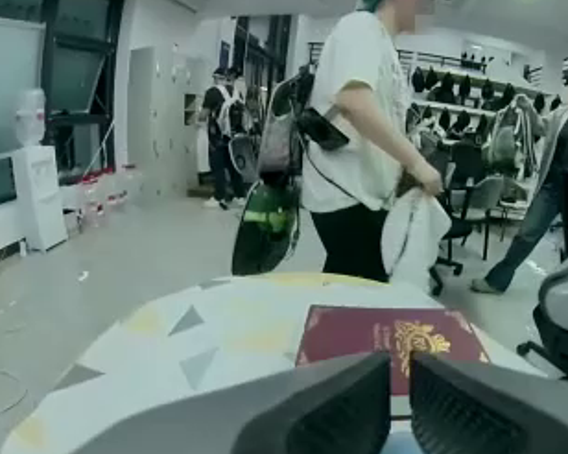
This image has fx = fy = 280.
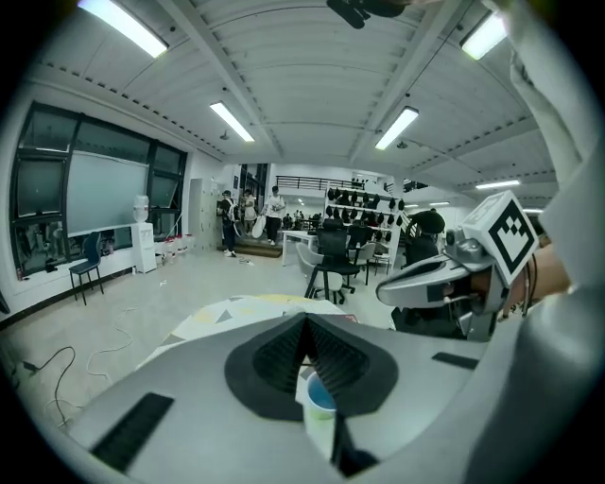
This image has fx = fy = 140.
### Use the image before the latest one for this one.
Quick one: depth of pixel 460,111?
Around 2.60 m

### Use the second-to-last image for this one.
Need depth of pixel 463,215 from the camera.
Around 1.73 m

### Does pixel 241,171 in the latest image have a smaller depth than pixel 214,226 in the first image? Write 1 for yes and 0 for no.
0

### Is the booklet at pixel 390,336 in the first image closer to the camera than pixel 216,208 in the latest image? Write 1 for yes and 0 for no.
1

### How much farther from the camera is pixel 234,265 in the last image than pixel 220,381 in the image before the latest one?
2.47 m

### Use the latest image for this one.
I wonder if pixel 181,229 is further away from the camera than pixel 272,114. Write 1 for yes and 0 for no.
1

